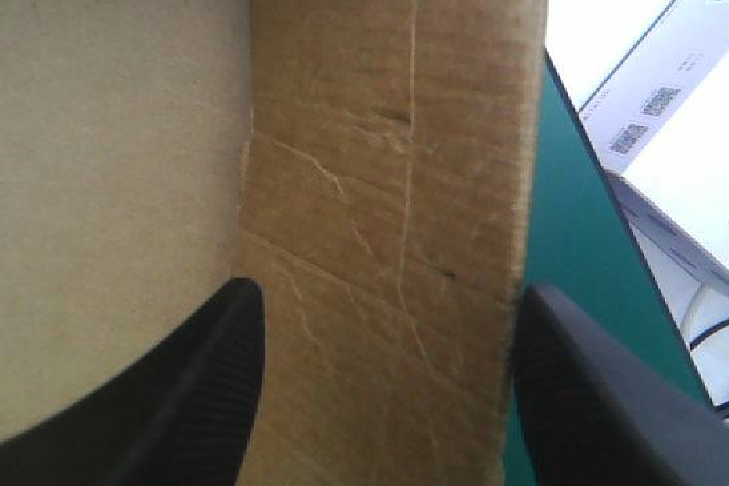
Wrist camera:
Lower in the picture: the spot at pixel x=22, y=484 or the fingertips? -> The spot at pixel x=22, y=484 is lower in the picture.
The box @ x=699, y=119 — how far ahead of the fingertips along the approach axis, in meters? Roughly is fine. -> Roughly 0.11 m.
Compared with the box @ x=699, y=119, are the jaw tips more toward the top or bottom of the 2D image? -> The jaw tips are closer to the bottom edge than the box @ x=699, y=119.
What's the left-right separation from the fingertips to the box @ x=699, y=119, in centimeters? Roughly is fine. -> Probably 11 cm right.
